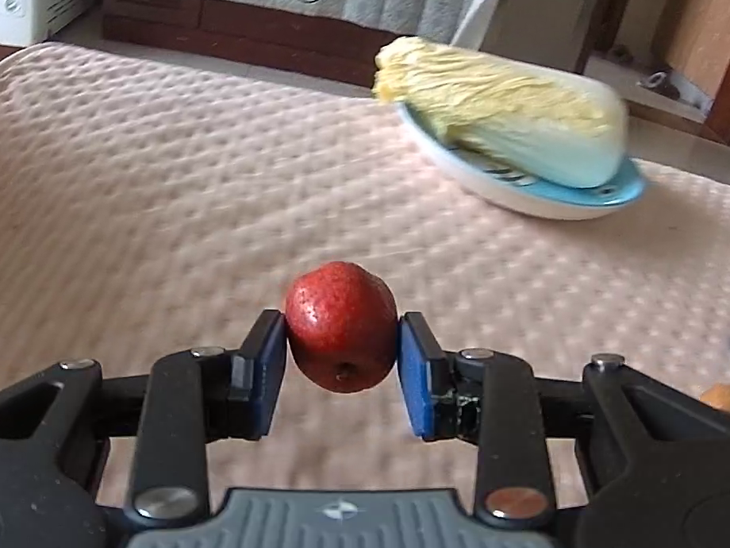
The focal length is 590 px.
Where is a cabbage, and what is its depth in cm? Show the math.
Position in the image: (553, 125)
Edges: (485, 154), (515, 62)
Span in the image = sqrt((515 - 485)**2 + (154 - 62)**2) = 97 px
True span ~ 7.3 cm
Depth = focal length * true span / span in the image = 590 * 7.3 / 97 = 44.4 cm
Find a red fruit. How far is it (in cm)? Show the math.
Position in the image: (342, 314)
Edges: (332, 262), (353, 391)
Span in the image = sqrt((353 - 332)**2 + (391 - 262)**2) = 131 px
True span ~ 3.4 cm
Depth = focal length * true span / span in the image = 590 * 3.4 / 131 = 15.3 cm
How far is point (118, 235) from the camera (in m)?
0.290
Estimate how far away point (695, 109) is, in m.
2.713
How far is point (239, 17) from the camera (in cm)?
168.9
